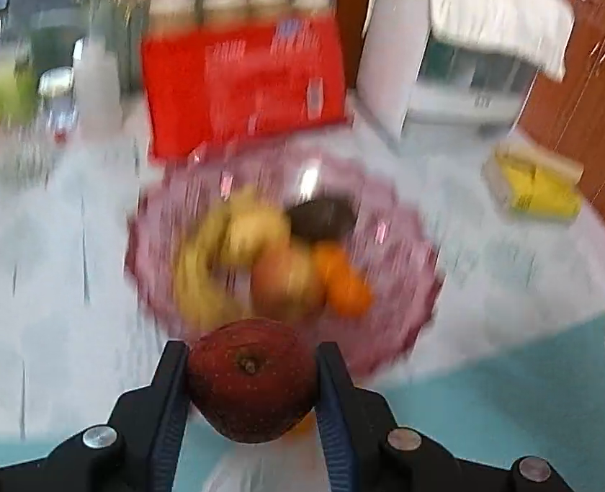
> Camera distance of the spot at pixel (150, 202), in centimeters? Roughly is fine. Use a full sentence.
From the viewpoint of this photo, the spot at pixel (150, 202) is 38 cm away.
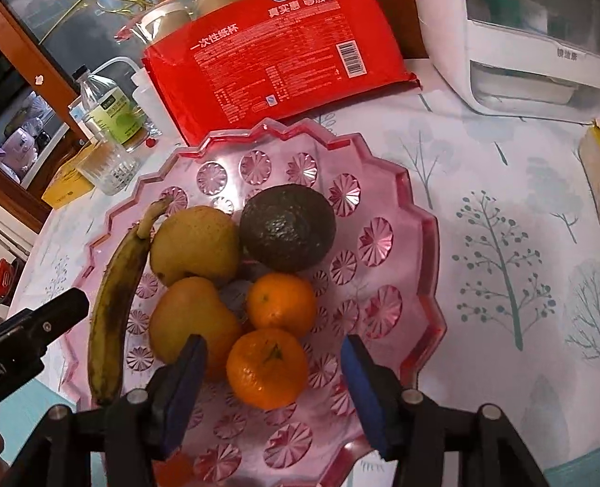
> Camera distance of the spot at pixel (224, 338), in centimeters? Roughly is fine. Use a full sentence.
From the viewpoint of this photo, the spot at pixel (224, 338) is 15 cm away.
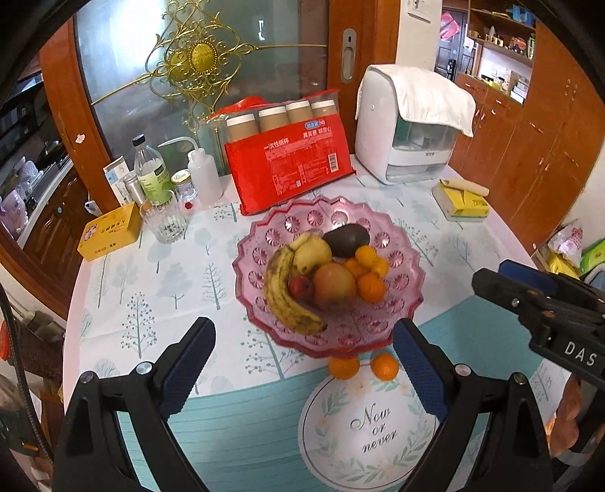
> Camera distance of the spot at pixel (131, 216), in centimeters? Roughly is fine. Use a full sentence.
From the viewpoint of this photo, the spot at pixel (131, 216) is 43 cm away.
